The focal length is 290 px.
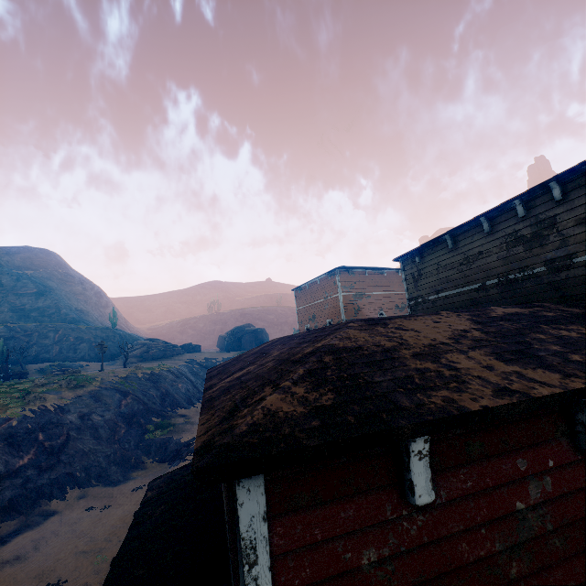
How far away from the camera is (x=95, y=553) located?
1233 cm

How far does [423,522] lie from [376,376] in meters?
1.04

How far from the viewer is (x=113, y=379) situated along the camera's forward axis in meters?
29.0

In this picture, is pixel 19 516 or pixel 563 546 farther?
pixel 19 516

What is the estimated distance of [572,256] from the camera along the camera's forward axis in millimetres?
7207

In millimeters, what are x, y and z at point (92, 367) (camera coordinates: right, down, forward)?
(-28870, 10769, 42281)

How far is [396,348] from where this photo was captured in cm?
328

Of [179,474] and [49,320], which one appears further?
[49,320]

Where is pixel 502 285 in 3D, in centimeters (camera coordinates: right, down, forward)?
(640, -24, 896)

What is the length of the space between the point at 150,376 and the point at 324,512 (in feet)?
114

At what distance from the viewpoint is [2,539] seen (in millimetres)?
14172

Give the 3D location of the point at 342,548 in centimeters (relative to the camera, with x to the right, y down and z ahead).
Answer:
(33, 167, 191)

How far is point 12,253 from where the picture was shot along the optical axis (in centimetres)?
6650

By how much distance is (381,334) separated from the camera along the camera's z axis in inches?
148

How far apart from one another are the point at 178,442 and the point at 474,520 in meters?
25.2

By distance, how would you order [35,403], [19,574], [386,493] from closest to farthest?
[386,493], [19,574], [35,403]

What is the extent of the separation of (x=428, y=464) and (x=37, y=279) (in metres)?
80.0

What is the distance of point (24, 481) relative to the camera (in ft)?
56.4

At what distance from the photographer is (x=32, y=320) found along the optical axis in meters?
53.2

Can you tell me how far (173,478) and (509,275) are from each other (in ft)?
40.2

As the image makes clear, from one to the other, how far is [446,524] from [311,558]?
3.38 feet

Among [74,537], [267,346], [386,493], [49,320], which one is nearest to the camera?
[386,493]

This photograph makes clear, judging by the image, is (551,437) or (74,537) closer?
(551,437)
